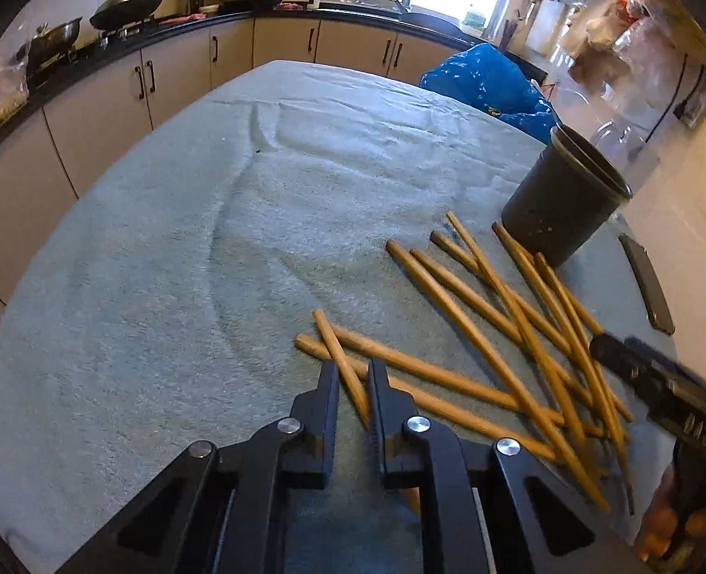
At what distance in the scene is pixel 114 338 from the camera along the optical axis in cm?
11.3

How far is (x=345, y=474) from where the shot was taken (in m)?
0.11

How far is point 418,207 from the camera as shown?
0.21 metres

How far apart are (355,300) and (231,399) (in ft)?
0.27

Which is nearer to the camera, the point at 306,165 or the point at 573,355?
the point at 573,355

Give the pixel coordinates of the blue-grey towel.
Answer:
(166, 262)

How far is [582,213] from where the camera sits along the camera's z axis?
0.512 feet

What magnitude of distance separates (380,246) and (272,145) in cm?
13.7

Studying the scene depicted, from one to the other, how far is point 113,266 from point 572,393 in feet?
1.01

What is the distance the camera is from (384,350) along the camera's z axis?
0.451 feet

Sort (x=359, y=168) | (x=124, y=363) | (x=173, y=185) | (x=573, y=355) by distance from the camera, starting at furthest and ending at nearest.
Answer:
1. (x=359, y=168)
2. (x=173, y=185)
3. (x=573, y=355)
4. (x=124, y=363)

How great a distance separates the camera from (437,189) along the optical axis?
0.23 m

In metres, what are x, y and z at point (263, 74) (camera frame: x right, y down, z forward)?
(-0.135, -0.321, 0.337)

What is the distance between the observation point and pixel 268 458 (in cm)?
6.1

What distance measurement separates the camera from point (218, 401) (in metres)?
0.11

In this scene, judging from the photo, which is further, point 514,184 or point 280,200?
point 514,184

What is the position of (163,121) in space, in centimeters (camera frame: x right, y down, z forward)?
(-70.4, -61.9, 78.0)

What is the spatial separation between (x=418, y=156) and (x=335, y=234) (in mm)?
141
